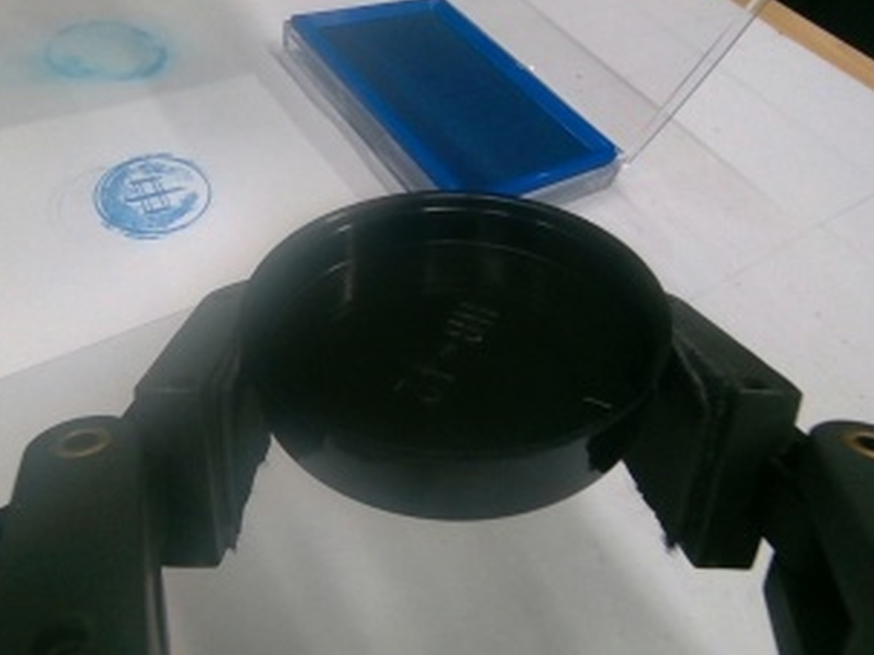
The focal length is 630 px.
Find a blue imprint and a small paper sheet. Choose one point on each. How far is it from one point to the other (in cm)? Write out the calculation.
Blue imprint: at (154, 191), depth ≈ 22.1 cm
Small paper sheet: at (64, 226), depth ≈ 20.5 cm
Offset across the image ≈ 2.8 cm
Depth offset = 22.1 − 20.5 = 1.6 cm
Total distance = √(offset across the image² + depth offset²) = √(2.8² + 1.6²) = 3.2 cm
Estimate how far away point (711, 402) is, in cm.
6.6
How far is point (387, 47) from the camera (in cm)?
27.8
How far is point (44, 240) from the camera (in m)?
0.20
